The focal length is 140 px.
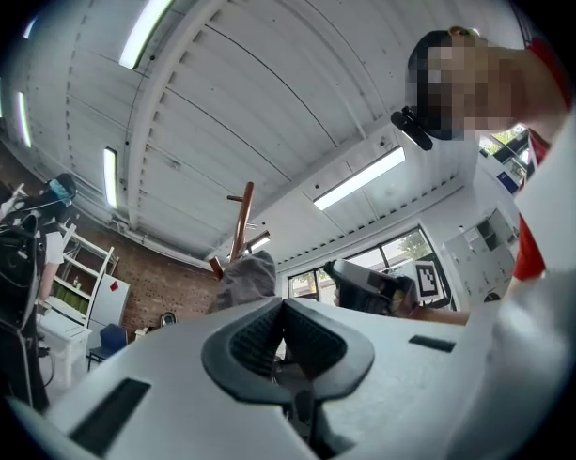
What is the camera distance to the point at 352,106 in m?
1.116

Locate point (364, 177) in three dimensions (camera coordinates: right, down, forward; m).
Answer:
(0.837, -0.574, 1.408)

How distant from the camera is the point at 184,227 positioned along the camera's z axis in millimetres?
2518

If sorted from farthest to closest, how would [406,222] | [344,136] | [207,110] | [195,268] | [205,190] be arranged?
[195,268] → [406,222] → [205,190] → [344,136] → [207,110]

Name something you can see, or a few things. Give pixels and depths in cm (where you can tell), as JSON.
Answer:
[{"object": "cap", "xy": [247, 279]}, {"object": "rack", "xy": [241, 222], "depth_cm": 42.8}]

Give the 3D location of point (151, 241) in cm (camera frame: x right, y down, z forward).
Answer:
(-294.7, 25.2, 234.1)

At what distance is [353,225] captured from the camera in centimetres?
273.4

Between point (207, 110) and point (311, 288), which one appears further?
point (311, 288)

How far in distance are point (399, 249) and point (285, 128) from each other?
9.656ft

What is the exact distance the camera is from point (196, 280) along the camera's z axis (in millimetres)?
3050

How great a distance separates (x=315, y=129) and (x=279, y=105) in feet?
1.461

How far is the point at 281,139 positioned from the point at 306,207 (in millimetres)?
1148

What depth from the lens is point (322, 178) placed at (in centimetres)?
184.0

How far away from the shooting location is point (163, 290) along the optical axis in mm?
2381

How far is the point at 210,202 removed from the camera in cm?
206.1

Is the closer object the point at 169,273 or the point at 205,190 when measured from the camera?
the point at 205,190

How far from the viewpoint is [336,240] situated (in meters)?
3.085

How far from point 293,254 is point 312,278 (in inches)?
30.18
